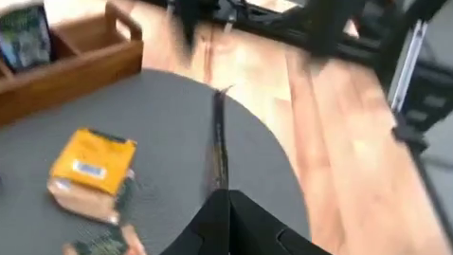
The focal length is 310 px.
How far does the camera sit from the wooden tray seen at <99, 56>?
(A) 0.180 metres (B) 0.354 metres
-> B
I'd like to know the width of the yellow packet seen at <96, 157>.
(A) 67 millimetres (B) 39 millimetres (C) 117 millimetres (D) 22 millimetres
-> A
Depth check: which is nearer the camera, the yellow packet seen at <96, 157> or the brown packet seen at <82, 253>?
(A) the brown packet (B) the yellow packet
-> A
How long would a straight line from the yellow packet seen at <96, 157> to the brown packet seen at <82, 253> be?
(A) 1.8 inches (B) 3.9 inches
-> B
